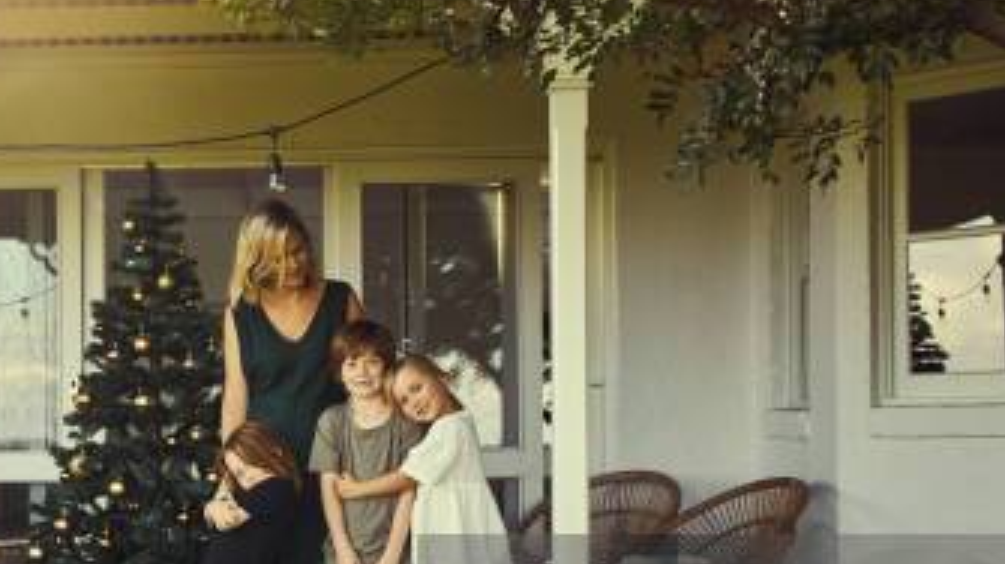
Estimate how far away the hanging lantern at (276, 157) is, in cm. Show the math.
Edge pixels: (273, 126), (278, 195)
Actual size ≈ 30.7 cm
Size in pixels = √((278 − 273)² + (195 − 126)²) = 69 px
Focal length ≈ 1700 px
Depth = focal length × actual size / size in pixels = 1700 × 30.7 / 69 = 756.4 cm
